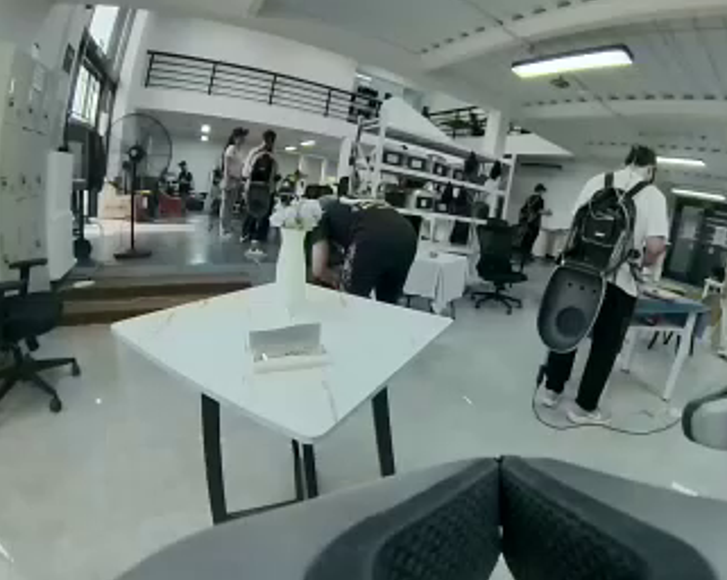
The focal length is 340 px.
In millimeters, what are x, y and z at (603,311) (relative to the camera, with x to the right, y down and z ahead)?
(1309, 121, 1563)

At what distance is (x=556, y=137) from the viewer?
428.5cm

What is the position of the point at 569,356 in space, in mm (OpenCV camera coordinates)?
(1224, 421, 1784)

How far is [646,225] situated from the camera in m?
1.32

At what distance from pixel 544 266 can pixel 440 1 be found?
406.2cm

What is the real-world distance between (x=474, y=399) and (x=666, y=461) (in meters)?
1.22

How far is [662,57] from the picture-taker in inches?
77.67

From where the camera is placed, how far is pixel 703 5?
103.8 centimetres

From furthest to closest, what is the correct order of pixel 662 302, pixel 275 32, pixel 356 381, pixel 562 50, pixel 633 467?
pixel 275 32
pixel 562 50
pixel 662 302
pixel 633 467
pixel 356 381

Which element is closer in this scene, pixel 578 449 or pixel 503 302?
pixel 578 449

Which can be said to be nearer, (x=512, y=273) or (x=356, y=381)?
(x=356, y=381)

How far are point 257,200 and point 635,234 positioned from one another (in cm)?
457.0

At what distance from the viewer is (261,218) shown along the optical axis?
5035 millimetres

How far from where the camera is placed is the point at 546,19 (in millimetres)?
2115

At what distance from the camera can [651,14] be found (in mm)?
1385

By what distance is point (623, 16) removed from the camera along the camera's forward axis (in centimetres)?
155.3

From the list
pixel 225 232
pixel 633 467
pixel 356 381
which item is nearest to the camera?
pixel 356 381

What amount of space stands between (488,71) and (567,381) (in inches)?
149.71

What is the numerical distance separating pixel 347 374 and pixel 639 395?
95.26 inches

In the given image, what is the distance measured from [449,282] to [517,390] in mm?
1273

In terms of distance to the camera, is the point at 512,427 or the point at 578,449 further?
the point at 512,427

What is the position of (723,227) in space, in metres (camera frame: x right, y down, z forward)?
(5.104, -1.016, 3.077)

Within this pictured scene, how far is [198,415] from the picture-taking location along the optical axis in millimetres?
1783
